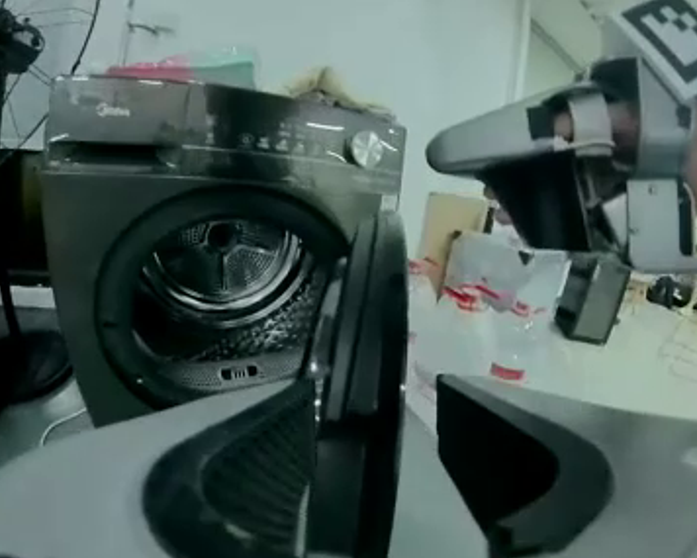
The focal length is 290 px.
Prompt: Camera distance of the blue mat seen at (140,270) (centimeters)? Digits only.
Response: can't see any blue mat

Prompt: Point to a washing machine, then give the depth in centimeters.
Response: (206,269), 90.7 cm

